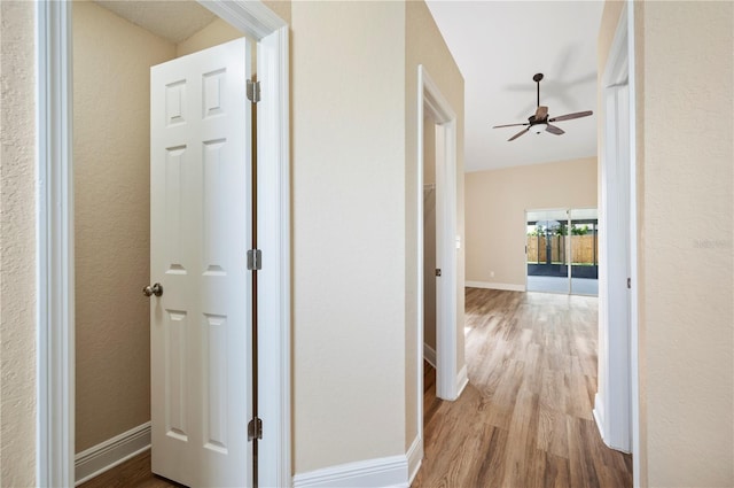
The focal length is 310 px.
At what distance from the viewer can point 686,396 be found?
3.21 feet

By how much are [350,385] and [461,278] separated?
153cm

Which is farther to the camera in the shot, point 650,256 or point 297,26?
point 297,26

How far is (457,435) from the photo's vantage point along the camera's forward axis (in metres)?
1.86

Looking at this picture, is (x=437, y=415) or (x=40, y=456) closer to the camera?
(x=40, y=456)

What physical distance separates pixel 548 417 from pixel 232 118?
254cm

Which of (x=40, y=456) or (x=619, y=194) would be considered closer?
(x=40, y=456)

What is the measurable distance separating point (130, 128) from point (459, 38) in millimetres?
2586

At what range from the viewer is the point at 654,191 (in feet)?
3.34

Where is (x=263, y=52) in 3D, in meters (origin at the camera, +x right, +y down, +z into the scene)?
(-0.43, -0.80, 1.29)

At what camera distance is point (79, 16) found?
155 centimetres

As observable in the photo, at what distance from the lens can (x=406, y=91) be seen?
60.3 inches

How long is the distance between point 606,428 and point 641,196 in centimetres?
145

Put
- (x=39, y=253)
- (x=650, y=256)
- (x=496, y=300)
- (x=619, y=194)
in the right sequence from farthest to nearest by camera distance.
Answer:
1. (x=496, y=300)
2. (x=619, y=194)
3. (x=650, y=256)
4. (x=39, y=253)

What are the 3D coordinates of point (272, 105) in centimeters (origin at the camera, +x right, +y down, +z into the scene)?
(-39, -57, 128)

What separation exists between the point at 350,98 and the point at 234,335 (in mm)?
1165

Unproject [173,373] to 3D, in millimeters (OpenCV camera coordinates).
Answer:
(-937, 629, 1499)

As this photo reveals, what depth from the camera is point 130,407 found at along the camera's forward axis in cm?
175

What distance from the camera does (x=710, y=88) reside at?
95cm

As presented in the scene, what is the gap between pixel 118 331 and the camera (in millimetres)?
1702

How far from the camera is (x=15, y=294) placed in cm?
66

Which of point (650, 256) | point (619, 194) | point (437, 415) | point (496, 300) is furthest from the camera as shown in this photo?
point (496, 300)

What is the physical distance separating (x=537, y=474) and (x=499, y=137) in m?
5.01
